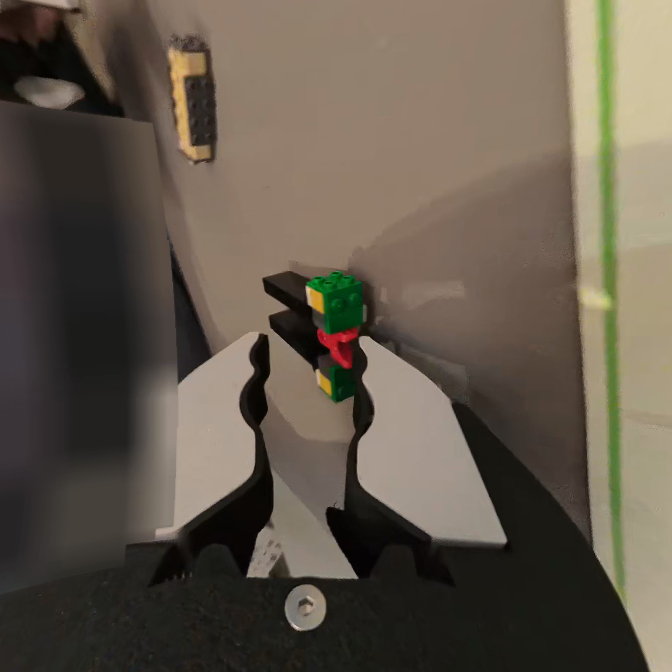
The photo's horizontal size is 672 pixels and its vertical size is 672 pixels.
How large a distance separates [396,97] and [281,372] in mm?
181

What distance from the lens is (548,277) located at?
9.4cm

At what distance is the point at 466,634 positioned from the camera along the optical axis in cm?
4.5

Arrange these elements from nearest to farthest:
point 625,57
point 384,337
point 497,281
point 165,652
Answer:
point 165,652, point 625,57, point 497,281, point 384,337

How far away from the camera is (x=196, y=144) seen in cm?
20.1

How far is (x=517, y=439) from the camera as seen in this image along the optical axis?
0.378ft

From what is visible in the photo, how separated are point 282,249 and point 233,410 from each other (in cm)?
12.3

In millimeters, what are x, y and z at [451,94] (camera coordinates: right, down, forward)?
(29, -61, 98)

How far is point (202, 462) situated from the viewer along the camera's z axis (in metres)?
0.072

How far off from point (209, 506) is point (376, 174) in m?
0.113

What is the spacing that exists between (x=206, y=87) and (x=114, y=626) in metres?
0.223

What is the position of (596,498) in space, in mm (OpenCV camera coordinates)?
(71, 45, 99)

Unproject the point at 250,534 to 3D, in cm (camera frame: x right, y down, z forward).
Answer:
(-1.9, 4.3, 7.1)

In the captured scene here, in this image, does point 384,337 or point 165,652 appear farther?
point 384,337

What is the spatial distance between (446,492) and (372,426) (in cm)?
2.2

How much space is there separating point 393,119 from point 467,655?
12.7 centimetres

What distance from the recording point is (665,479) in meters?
0.086

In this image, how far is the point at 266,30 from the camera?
0.145m

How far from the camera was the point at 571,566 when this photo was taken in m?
0.058

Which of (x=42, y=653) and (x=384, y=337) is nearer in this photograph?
(x=42, y=653)

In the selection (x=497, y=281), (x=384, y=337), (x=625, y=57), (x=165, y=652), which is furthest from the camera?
(x=384, y=337)

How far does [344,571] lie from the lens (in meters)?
0.290
